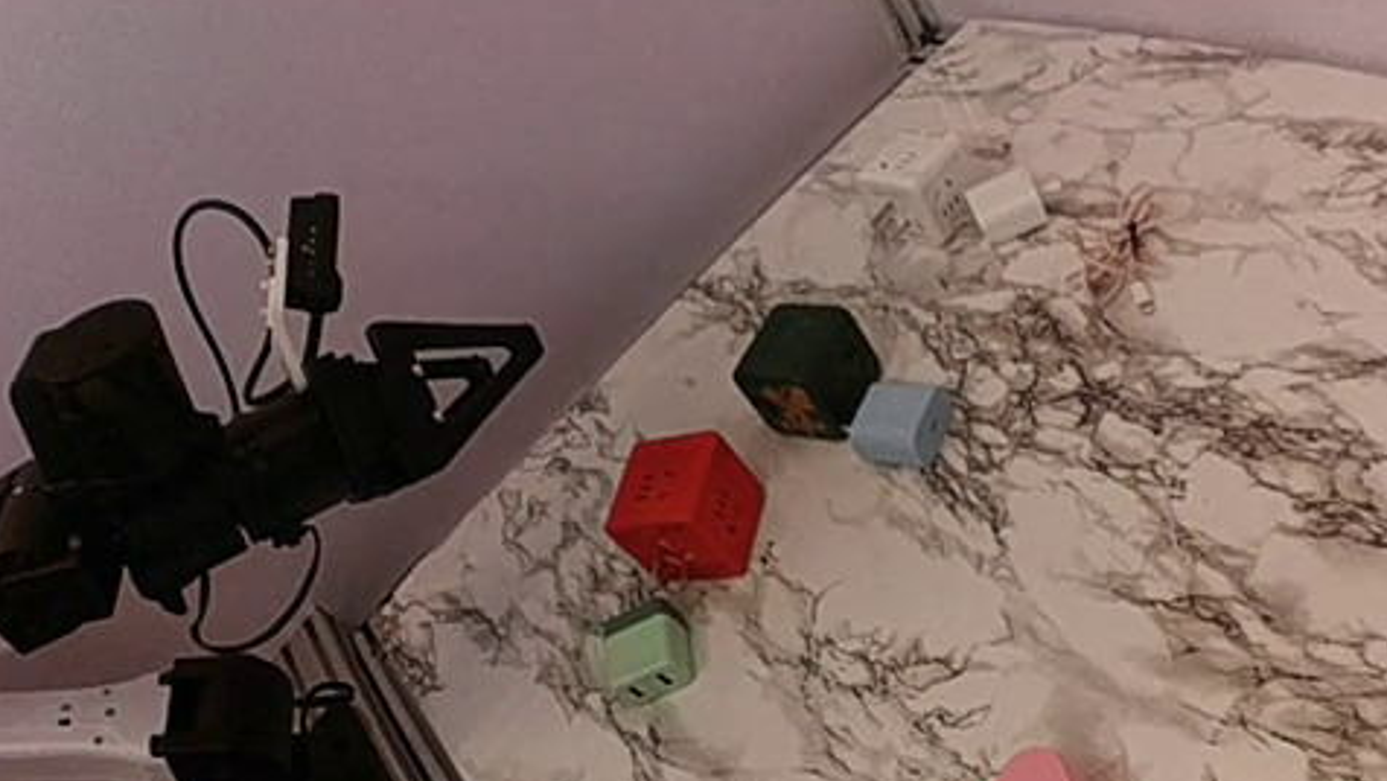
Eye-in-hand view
If a pan meant to centre the short white two-socket strip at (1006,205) went the wrong way, which edge of the view would the short white two-socket strip drift toward, right or left?
Answer: right
For a loop over y counting up from 0 in top-left-origin pixel coordinates, which is reached first, the short white two-socket strip or the cube at (901,424)?
Answer: the short white two-socket strip
If the short white two-socket strip were nudged away from the picture's centre line, which way would it travel, right or left?
Answer: right
Reading the image from its top edge downward, does the cube at (901,424) come before the short white two-socket strip?
Answer: no
